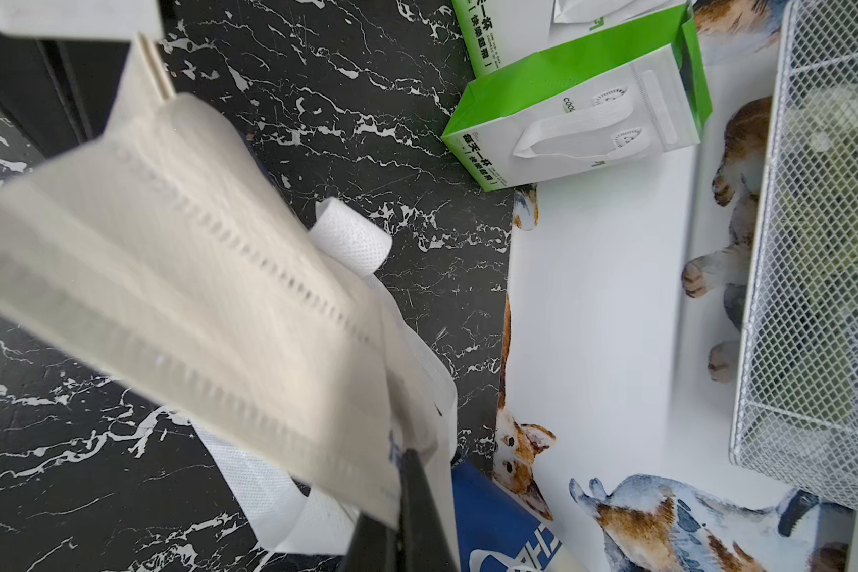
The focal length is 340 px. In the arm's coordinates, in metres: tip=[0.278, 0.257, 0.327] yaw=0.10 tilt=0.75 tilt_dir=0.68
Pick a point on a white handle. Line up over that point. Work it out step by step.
White handle: pixel (586, 120)
Where the gripper would land: (215, 306)
Error right in the image ≈ 0.302 m
Error up in the image ≈ 0.174 m
Image right, in the arm's axes = (cos(yaw), sin(yaw)) = (cos(0.10), sin(0.10)) = (0.995, 0.100)
Image up, in the arm's axes = (-sin(yaw), cos(yaw)) = (-0.100, 0.995)
Move = error right × image right + error up × image up = 0.302 × (0.995, 0.100) + 0.174 × (-0.100, 0.995) = (0.283, 0.203) m
New position = tip + move = (0.278, 0.257) + (0.283, 0.203) = (0.561, 0.460) m
Length of the move = √(0.283² + 0.203²) = 0.348 m
Lined up already (within 0.02 m)? 0.348 ≥ 0.02, so no
